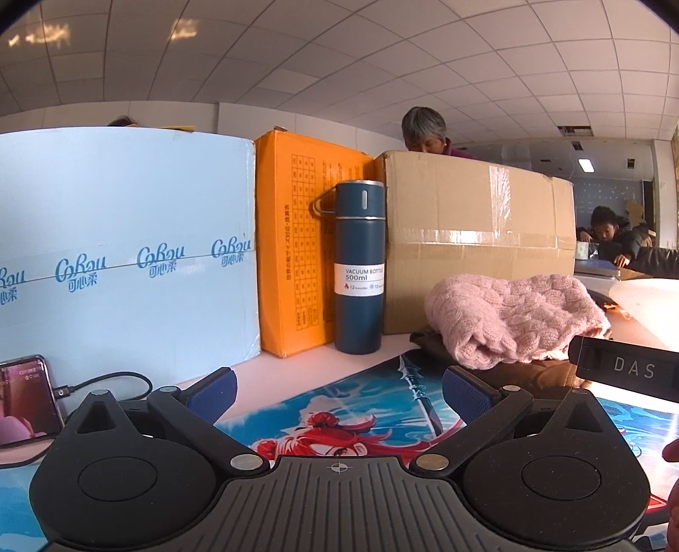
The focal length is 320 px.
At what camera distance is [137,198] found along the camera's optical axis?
25.2 centimetres

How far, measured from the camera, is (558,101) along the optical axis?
267.0 cm

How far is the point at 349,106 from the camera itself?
387.1 centimetres

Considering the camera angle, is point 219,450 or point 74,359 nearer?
point 219,450

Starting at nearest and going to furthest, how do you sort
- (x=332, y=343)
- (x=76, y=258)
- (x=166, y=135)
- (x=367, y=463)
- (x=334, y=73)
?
(x=367, y=463) → (x=76, y=258) → (x=166, y=135) → (x=332, y=343) → (x=334, y=73)

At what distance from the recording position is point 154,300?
0.279 m

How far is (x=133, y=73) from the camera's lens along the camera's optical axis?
6.980ft

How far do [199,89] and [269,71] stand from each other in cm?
92.0

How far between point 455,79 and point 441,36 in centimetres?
92.1

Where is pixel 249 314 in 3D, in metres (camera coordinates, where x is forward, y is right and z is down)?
(0.380, -0.113, 0.027)

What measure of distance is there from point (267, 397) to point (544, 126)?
205.48 inches

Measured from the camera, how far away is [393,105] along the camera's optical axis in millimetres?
3764

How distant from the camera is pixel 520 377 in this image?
0.266 meters

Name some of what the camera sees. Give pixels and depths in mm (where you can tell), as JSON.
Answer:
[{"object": "phone", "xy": [26, 399]}, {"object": "pink sweater", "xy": [513, 319], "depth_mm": 317}, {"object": "light blue box", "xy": [123, 254], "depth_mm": 249}, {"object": "orange box", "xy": [296, 237], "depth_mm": 390}, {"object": "printed desk mat", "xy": [382, 411], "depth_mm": 271}, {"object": "dark blue vacuum bottle", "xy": [360, 271], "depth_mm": 390}]

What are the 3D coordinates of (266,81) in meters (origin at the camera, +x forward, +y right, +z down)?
(2.982, -0.863, -2.419)

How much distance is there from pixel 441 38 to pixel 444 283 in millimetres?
2872

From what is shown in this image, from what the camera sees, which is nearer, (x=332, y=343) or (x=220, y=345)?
(x=220, y=345)

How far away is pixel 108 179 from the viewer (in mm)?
225
